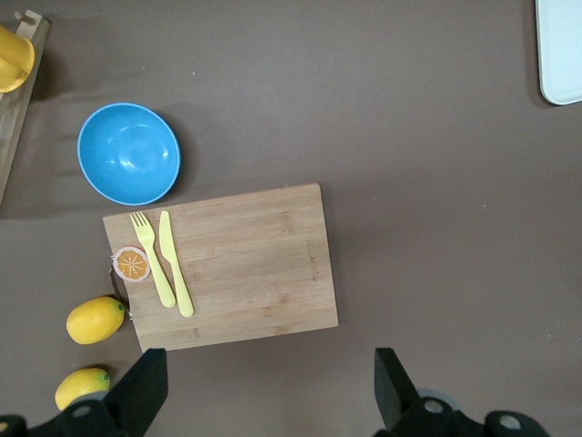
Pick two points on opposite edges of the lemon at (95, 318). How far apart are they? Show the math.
Real span ≈ 6.3 cm
Edges: (87, 301), (105, 338)
Span in the image = √((105 - 87)² + (338 - 301)²) = 41 px
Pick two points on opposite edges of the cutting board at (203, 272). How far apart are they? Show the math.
Real span ≈ 32.2 cm
Edges: (125, 284), (329, 254)
Span in the image = √((329 - 125)² + (284 - 254)²) = 206 px
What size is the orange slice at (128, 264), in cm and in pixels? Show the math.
Real span ≈ 5.5 cm
Edges: (113, 264), (148, 264)
Span in the image = 148 - 113 = 35 px
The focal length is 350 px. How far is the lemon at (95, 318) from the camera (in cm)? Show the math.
Distance from the camera = focal length × real span / span in the image = 350 × 6.3 / 41 = 53.8 cm
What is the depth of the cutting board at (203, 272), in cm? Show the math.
Distance from the camera = focal length × real span / span in the image = 350 × 32.2 / 206 = 54.7 cm
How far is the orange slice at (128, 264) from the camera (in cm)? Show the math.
Distance from the camera = focal length × real span / span in the image = 350 × 5.5 / 35 = 55.0 cm
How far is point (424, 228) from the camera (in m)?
0.552
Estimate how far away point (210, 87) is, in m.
0.498
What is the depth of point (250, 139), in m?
0.516
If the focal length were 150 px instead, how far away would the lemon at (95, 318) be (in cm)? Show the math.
Distance from the camera = focal length × real span / span in the image = 150 × 6.3 / 41 = 23.0 cm
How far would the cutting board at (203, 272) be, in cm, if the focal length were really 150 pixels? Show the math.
Distance from the camera = focal length × real span / span in the image = 150 × 32.2 / 206 = 23.4 cm
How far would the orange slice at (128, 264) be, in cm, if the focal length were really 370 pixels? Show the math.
Distance from the camera = focal length × real span / span in the image = 370 × 5.5 / 35 = 58.1 cm
